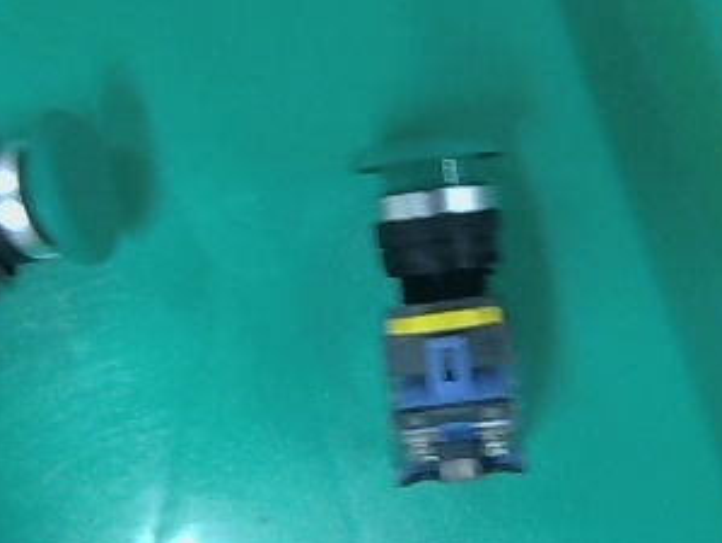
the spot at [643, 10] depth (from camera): 265 millimeters.
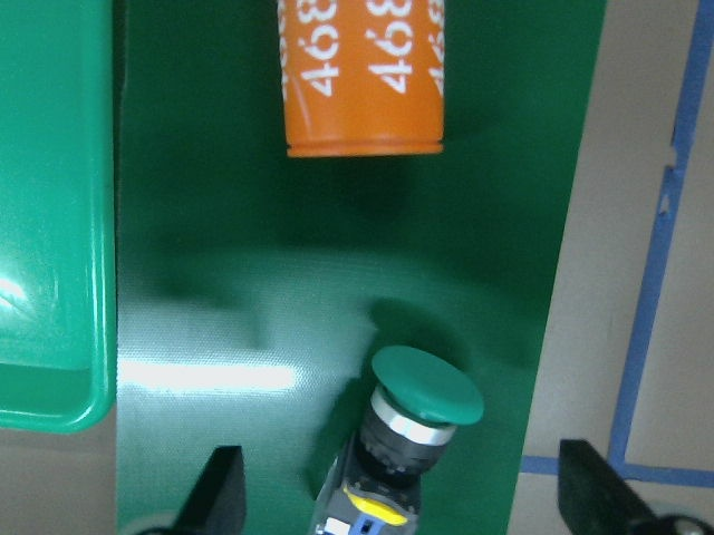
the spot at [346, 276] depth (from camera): 177 millimeters.
